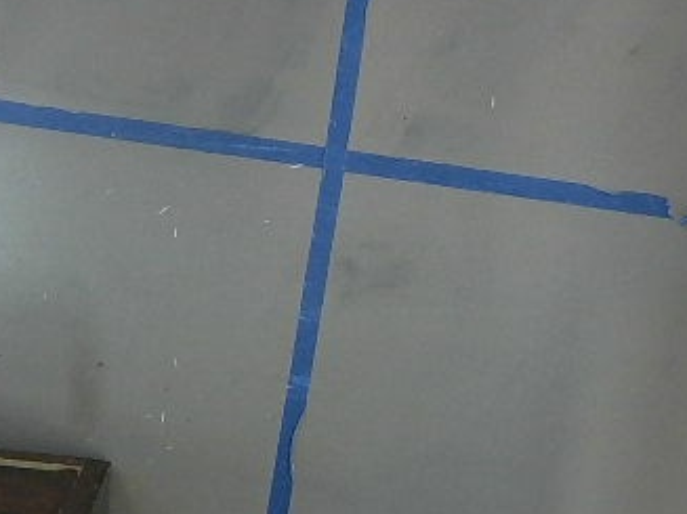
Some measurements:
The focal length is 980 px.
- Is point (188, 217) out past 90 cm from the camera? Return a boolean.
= False
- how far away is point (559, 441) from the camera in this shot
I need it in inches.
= 18.4
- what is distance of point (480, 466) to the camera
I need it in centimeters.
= 46.7
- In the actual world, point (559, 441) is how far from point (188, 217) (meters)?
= 0.203
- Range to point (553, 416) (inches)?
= 18.3
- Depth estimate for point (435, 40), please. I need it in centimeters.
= 43.5
